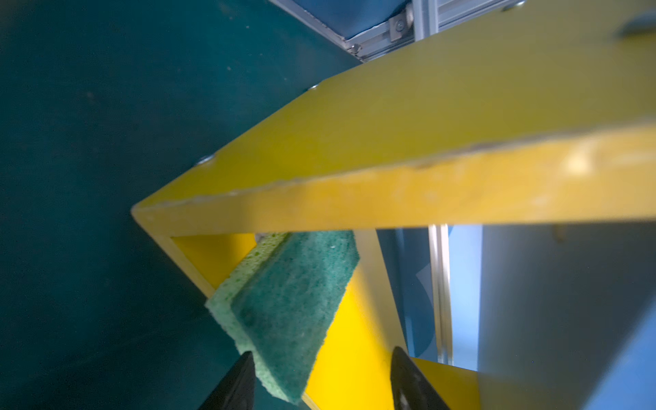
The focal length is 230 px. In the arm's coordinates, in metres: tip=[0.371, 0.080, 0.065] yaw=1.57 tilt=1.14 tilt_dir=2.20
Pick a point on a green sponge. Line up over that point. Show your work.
Green sponge: at (290, 312)
Spot straight below the gripper: (271, 348)
Gap right in the picture ≈ 0.012 m
Gap up in the picture ≈ 0.013 m
Picture right, in the arm's axes = (cos(yaw), sin(yaw)) = (cos(1.57), sin(1.57)) = (0.001, 1.000)
Picture up, in the arm's axes = (-sin(yaw), cos(yaw)) = (-1.000, 0.001)
Move = gap right × picture right + gap up × picture up = 0.012 × (0.001, 1.000) + 0.013 × (-1.000, 0.001) = (-0.013, 0.012) m
Target = tip + move = (0.371, 0.080) + (-0.013, 0.012) = (0.358, 0.092) m
Distance to move = √((-0.013)² + 0.012²) = 0.018 m
Lined up already (within 0.02 m)? 0.018 < 0.02, so yes
